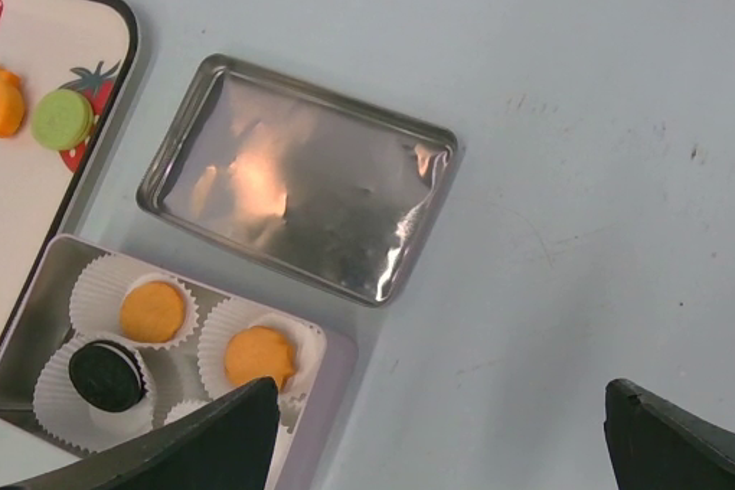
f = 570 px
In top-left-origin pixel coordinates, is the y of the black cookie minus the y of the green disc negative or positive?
positive
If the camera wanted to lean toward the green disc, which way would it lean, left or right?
left
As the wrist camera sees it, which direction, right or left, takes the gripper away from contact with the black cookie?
right
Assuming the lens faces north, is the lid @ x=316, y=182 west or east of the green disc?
east
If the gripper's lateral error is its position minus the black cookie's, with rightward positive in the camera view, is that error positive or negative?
positive
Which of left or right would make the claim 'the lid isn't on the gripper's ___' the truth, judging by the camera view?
right
